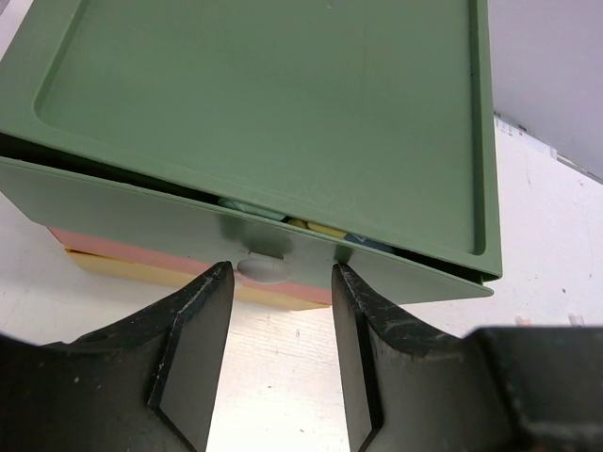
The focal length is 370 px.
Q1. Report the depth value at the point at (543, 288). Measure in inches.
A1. Looks like 19.3 inches.

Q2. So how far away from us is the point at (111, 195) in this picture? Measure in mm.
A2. I'd say 113 millimetres.

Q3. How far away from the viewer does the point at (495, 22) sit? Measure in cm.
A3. About 44.1 centimetres from the camera.

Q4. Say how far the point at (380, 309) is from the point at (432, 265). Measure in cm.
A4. The distance is about 6.1 centimetres.

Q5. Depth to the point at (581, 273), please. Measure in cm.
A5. Around 53.4 centimetres.

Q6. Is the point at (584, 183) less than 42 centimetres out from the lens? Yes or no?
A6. no

